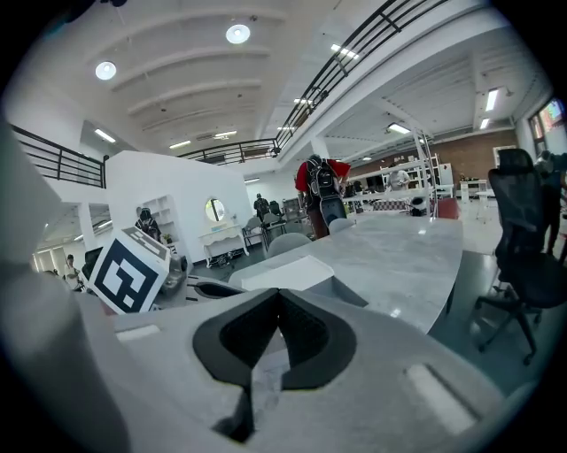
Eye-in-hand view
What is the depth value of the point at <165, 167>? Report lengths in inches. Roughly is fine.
101 inches or so.
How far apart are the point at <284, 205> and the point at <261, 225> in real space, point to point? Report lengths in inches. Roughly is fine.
Roughly 111 inches in a straight line.
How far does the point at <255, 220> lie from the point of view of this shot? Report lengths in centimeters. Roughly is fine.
Depth: 323 centimeters.
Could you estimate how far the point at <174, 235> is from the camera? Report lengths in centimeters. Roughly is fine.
The depth is 271 centimeters.
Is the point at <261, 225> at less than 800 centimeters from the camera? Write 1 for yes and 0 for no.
1
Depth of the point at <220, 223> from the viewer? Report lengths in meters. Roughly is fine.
Looks like 3.16 meters.
